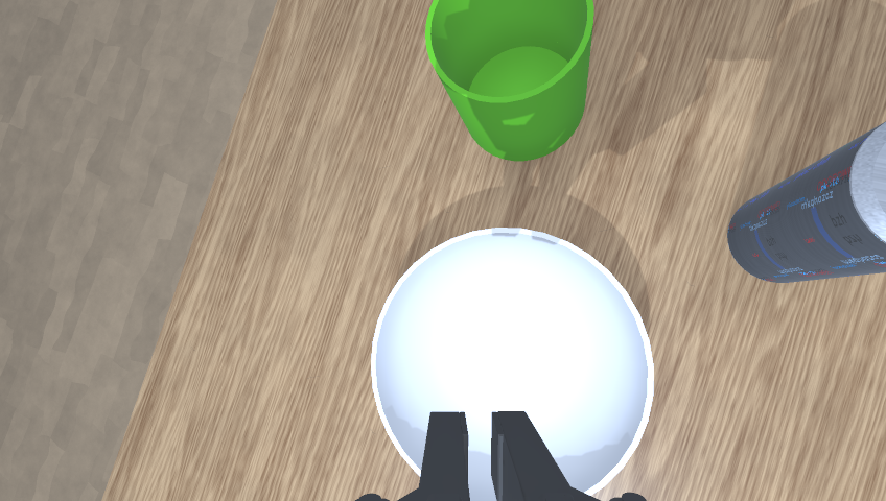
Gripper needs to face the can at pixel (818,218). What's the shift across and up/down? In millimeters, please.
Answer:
right by 134 / up by 70
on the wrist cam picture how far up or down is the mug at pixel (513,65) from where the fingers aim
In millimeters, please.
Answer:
up by 179
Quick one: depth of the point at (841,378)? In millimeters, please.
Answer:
261
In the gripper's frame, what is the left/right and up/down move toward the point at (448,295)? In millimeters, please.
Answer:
left by 5 / up by 22
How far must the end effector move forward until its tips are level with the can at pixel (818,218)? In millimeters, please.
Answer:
37
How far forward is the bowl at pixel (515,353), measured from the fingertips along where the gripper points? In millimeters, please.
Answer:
157
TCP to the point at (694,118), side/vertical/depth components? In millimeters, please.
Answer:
right by 150 / up by 136 / forward by 155
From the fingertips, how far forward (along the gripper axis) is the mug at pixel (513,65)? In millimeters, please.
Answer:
189
